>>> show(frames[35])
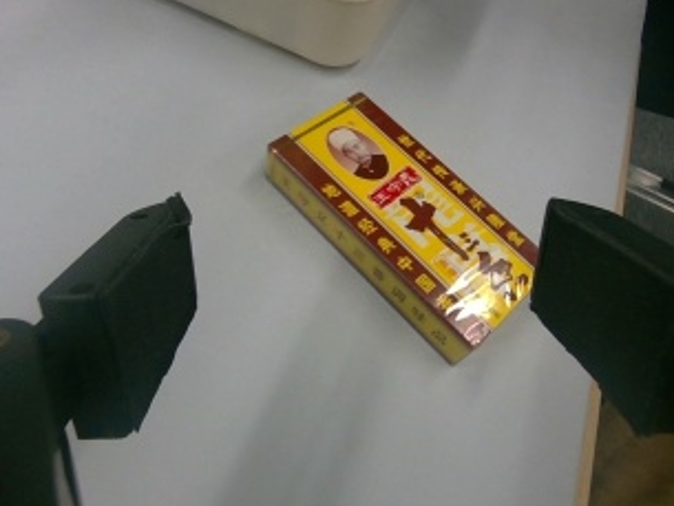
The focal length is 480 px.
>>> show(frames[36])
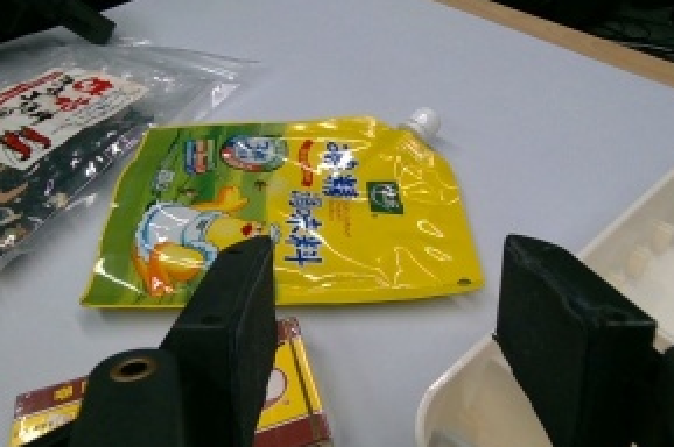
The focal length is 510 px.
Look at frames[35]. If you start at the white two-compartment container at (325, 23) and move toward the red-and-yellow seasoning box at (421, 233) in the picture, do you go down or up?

down

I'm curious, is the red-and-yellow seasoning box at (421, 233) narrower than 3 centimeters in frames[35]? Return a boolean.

false

